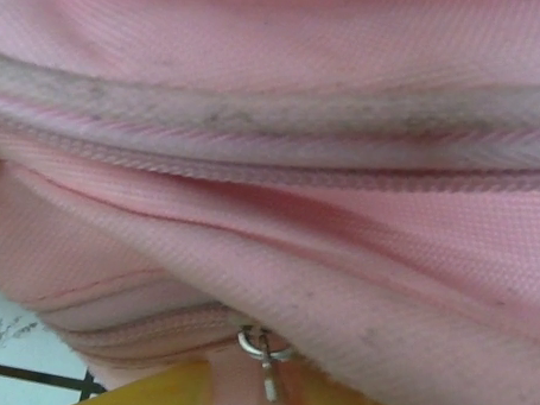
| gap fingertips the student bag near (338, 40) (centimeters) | 6.5 |
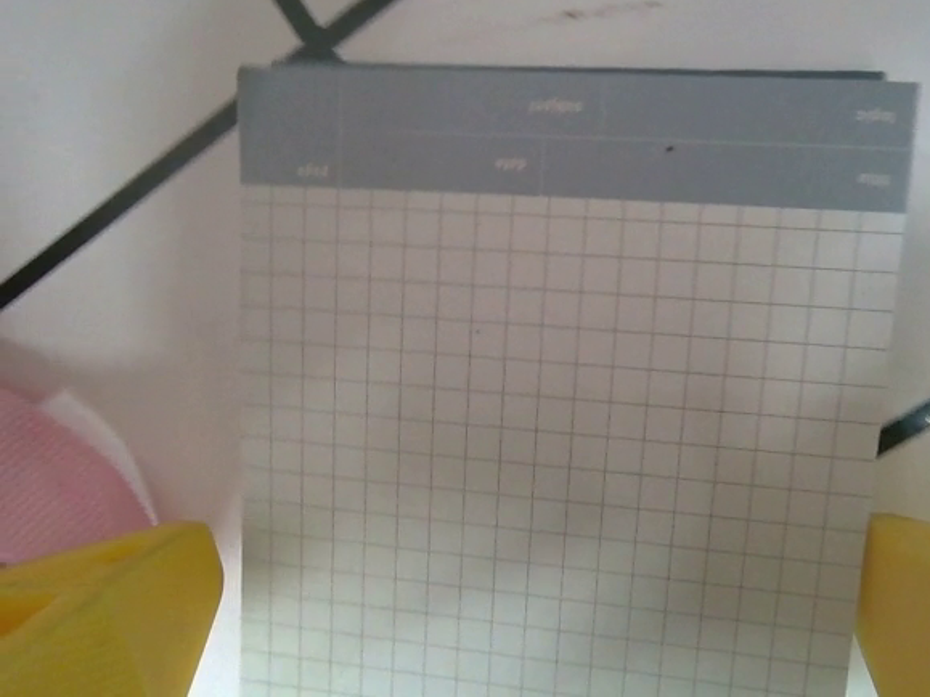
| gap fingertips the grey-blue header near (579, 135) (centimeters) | 6.1 |
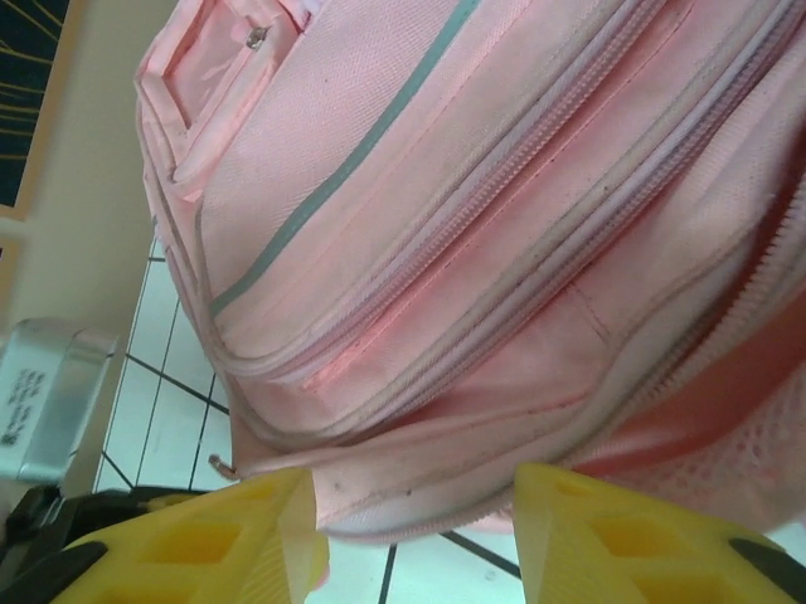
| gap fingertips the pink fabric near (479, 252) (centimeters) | 8.0 |
